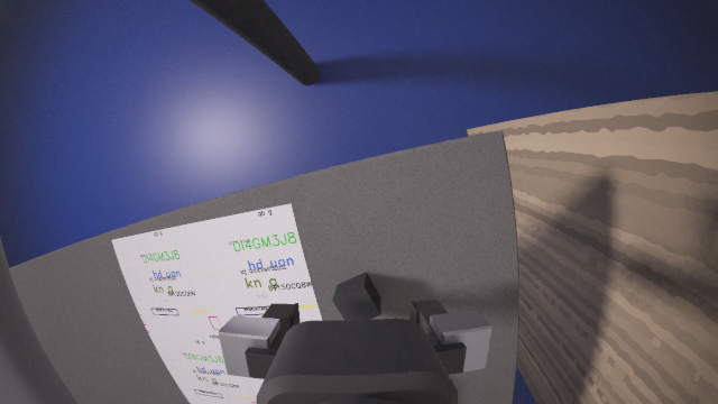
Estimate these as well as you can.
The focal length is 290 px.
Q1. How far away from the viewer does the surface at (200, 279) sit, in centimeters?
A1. 21.0

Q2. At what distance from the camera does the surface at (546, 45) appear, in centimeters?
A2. 88.6

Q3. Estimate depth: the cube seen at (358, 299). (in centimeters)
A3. 17.5

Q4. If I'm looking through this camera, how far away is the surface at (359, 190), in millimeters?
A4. 186

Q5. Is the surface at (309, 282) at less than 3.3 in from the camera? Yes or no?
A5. no

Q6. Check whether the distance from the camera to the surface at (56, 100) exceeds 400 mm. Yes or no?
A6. yes

